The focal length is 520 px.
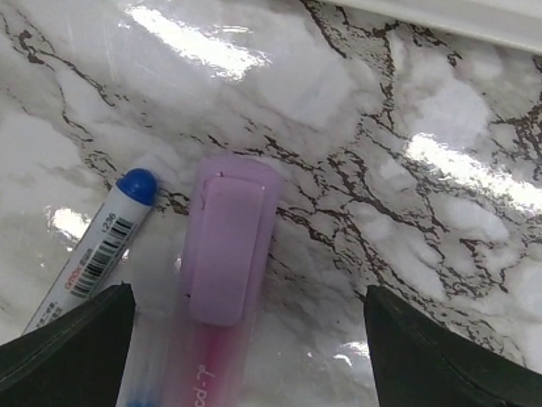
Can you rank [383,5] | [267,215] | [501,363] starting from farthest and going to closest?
[267,215] → [383,5] → [501,363]

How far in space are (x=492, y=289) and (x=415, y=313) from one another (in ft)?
0.177

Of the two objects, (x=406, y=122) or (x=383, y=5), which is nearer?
(x=383, y=5)

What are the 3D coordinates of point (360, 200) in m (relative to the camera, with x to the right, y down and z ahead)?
(0.026, -0.001, 0.152)

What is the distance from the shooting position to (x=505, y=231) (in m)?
0.154

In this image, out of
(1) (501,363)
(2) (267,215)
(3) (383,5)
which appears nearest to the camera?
(1) (501,363)

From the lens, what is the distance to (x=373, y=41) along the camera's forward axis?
14.4 cm

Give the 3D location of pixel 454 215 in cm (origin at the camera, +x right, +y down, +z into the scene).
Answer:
(5.5, 0.4, 15.3)

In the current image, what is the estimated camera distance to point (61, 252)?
0.153m

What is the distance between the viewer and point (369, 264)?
15.5 centimetres

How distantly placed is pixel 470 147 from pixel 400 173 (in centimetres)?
2.1

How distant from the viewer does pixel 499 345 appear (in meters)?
0.161

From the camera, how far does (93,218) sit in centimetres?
14.4

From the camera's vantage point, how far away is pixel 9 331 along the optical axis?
157mm

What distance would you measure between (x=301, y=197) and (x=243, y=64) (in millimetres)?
41

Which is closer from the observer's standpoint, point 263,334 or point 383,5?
point 383,5

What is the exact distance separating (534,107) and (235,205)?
0.090 m

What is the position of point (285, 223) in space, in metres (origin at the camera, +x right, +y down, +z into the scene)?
(0.004, 0.006, 0.153)

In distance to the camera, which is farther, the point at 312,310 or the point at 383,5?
the point at 312,310

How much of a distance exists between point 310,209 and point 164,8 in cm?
6.8

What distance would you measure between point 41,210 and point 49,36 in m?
0.049

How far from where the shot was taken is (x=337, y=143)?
149 mm

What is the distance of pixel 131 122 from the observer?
0.147m
